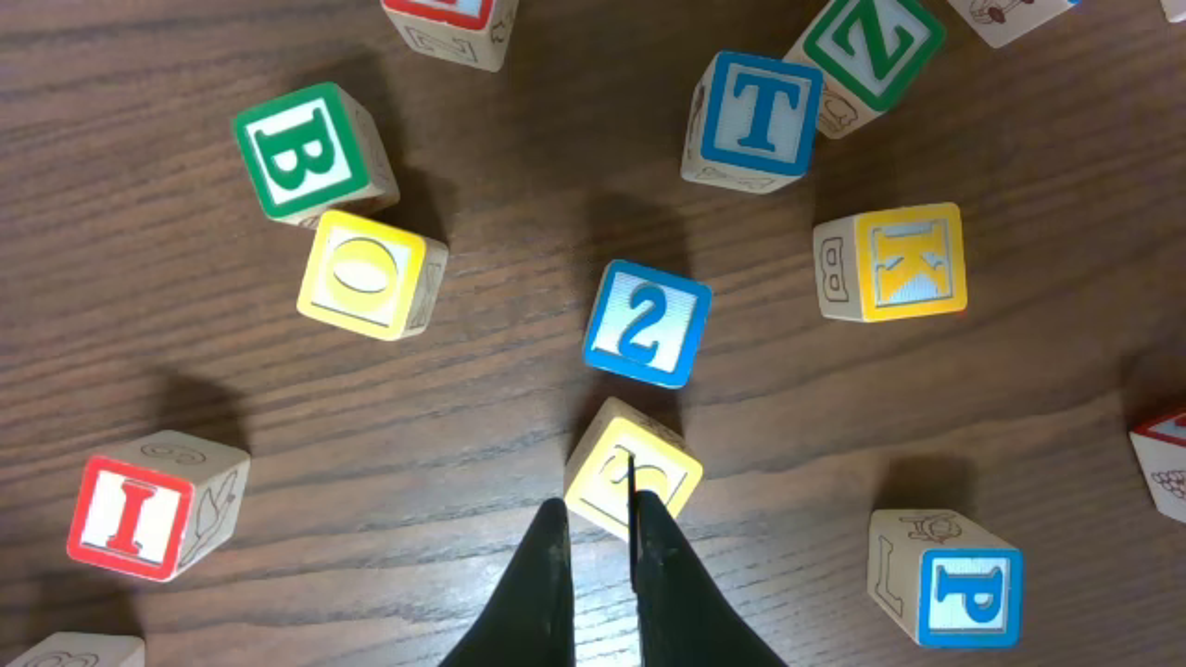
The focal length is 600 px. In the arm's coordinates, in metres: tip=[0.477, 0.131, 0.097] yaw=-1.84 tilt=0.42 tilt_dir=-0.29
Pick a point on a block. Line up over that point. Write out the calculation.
Block: at (167, 482)
Going straight down, the gripper lands at: (584, 452)
Error right in the picture ≈ -0.116 m
Error up in the picture ≈ -0.009 m
Picture right, in the arm's axes = (cos(yaw), sin(yaw)) = (cos(-1.84), sin(-1.84)) = (-0.266, -0.964)
Picture up, in the arm's axes = (-sin(yaw), cos(yaw)) = (0.964, -0.266)
Move = error right × picture right + error up × picture up = -0.116 × (-0.266, -0.964) + (-0.009) × (0.964, -0.266) = (0.022, 0.114) m
New position = tip + move = (0.477, 0.131) + (0.022, 0.114) = (0.499, 0.245) m
Length of the move = √(0.022² + 0.114²) = 0.116 m
Lined up before moving (within 0.02 m)? 0.116 ≥ 0.02, so no
